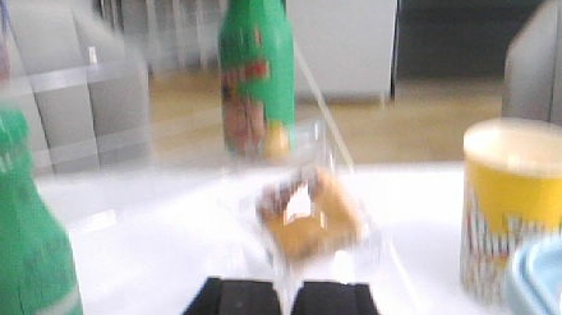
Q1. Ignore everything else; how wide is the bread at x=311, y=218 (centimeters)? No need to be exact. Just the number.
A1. 7

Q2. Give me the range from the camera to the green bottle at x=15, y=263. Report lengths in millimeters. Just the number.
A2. 369

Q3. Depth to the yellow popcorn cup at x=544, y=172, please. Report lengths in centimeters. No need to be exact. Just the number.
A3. 57

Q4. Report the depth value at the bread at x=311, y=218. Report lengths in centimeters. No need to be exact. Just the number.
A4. 53

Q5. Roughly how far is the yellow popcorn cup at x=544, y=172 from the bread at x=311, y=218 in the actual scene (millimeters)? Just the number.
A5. 222

